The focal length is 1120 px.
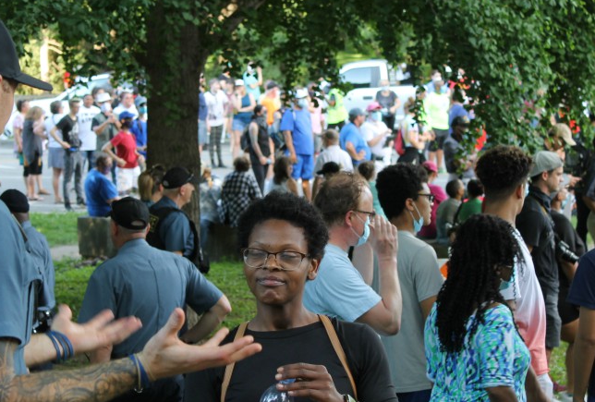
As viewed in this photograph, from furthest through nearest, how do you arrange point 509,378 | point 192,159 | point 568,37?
point 192,159
point 568,37
point 509,378

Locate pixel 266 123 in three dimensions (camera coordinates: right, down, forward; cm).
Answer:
(-63, -159, 2301)

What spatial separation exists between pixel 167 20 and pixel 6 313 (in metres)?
6.44

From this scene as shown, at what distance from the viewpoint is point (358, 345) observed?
11.6 feet

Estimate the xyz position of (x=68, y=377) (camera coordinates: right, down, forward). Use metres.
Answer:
(-0.51, 0.39, 2.49)

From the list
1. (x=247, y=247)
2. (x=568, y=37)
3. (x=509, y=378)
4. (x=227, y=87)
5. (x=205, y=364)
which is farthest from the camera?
(x=227, y=87)

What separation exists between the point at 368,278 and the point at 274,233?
2.15 metres

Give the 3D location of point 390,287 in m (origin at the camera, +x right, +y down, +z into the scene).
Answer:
(0.43, 0.41, 5.28)

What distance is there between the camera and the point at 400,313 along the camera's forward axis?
528 cm

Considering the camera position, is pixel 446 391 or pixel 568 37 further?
pixel 568 37

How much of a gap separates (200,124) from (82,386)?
26.3 metres

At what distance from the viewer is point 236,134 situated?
1123 inches

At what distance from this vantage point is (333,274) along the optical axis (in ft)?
17.0

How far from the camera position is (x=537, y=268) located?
25.1ft

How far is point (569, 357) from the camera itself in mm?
8981

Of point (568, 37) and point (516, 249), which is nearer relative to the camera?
point (516, 249)

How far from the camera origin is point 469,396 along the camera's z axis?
455 cm

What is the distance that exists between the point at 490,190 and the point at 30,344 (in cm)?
399

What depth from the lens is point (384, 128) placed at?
75.7ft

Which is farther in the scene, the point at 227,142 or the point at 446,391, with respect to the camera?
the point at 227,142

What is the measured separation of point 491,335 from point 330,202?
50.6 inches

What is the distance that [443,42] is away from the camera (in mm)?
9335

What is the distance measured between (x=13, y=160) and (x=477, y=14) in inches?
973
